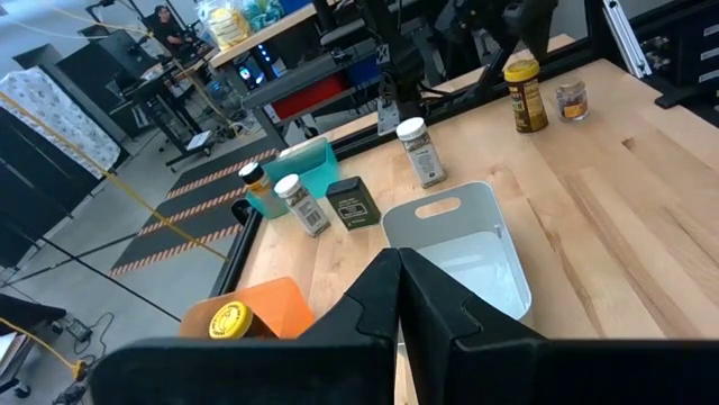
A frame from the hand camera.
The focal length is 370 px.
> Where is the white-lidded spice jar at pixel (412, 134) vertically in the frame compared to the grey bin at pixel (461, 237), up or down?
up
> Does the white-lidded spice jar at pixel (412, 134) have a width larger than 3 centimeters?
yep
